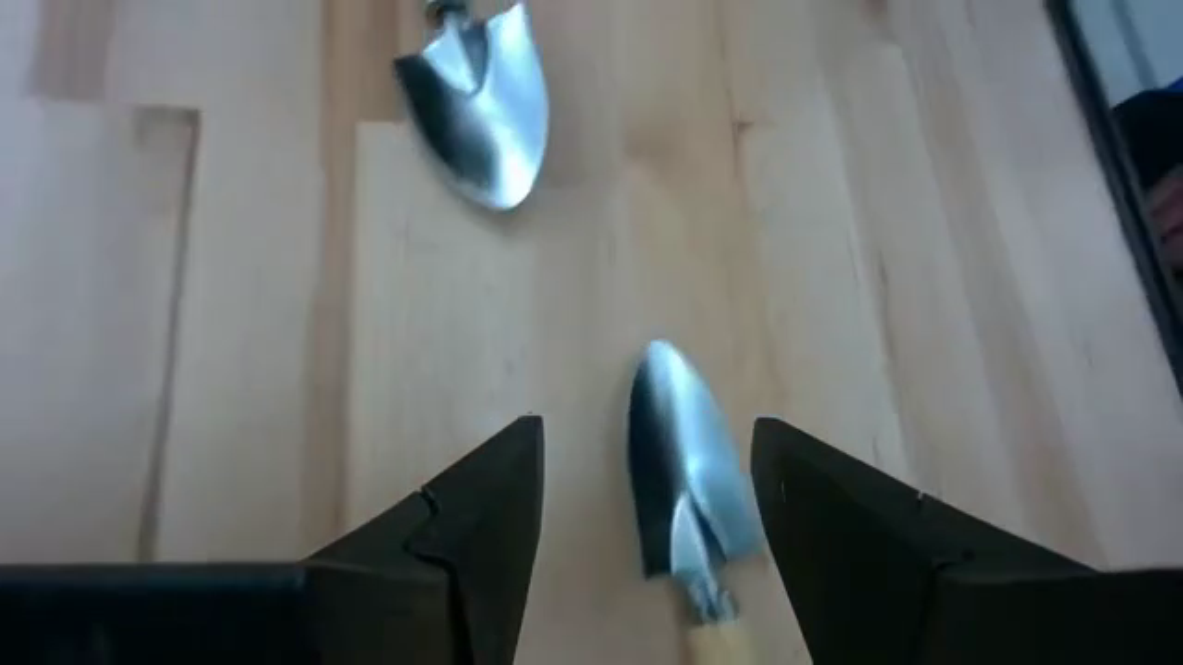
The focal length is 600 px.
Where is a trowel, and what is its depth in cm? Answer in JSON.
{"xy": [474, 84], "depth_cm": 18.9}
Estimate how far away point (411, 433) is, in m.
0.165
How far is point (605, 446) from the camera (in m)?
0.178
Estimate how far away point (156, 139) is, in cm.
16.9
